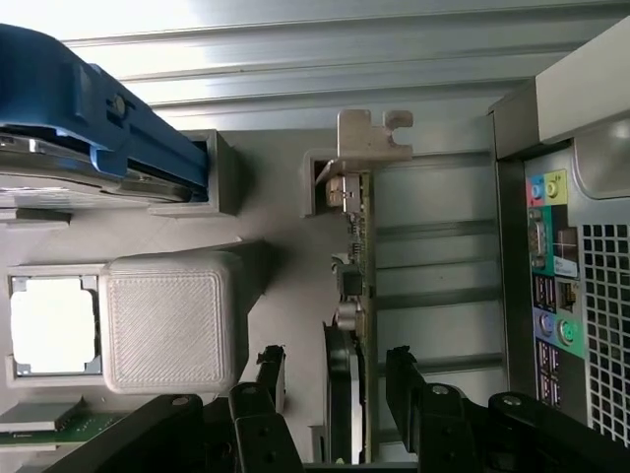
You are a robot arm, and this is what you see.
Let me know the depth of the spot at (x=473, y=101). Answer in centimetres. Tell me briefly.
22.2 centimeters, roughly.

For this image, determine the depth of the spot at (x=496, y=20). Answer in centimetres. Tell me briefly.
Estimated at 22.0 centimeters.

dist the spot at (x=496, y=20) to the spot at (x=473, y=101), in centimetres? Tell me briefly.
It comes to 4.8 centimeters.

